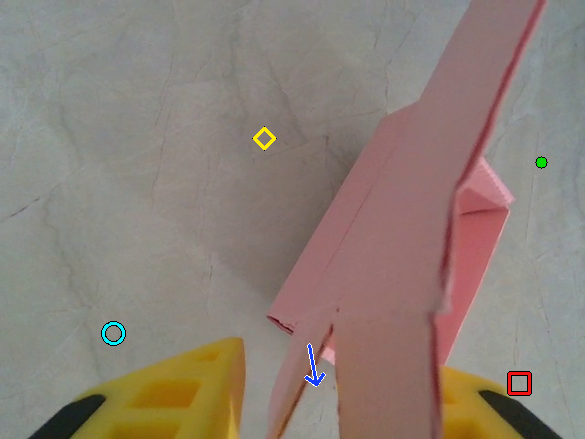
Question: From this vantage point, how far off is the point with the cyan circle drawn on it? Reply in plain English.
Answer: The camera sees the point with the cyan circle drawn on it at a depth of 208 millimetres.

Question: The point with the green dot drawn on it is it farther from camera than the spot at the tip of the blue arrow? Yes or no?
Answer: Yes

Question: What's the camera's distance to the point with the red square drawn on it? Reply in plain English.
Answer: Measured from the camera, the point with the red square drawn on it is 270 millimetres away.

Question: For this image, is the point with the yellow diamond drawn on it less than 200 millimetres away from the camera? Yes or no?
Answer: No

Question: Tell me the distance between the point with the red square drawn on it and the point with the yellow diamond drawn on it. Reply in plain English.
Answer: Going straight from the point with the red square drawn on it to the point with the yellow diamond drawn on it covers 265 millimetres.

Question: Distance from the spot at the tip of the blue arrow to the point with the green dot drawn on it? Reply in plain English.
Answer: distance from the point with the green dot drawn on it to the spot at the tip of the blue arrow is roughly 270 millimetres

